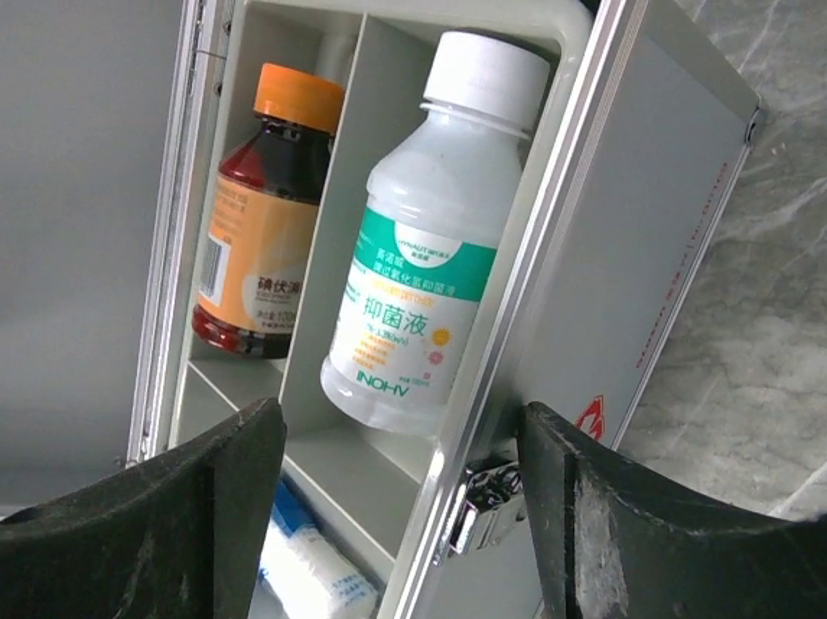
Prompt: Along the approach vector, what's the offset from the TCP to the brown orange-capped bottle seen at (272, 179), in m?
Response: about 0.090 meters

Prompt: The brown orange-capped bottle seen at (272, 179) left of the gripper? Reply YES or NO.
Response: YES

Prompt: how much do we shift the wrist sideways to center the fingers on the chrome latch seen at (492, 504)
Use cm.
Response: right by 2.1 centimeters

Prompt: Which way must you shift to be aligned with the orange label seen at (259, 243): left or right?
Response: left

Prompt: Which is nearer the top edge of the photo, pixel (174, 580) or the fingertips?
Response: the fingertips

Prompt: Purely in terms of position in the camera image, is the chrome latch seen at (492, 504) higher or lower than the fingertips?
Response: lower

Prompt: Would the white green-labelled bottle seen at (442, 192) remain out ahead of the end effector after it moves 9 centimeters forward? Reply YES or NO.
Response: NO

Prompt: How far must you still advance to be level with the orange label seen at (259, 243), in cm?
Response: about 7.8 centimeters

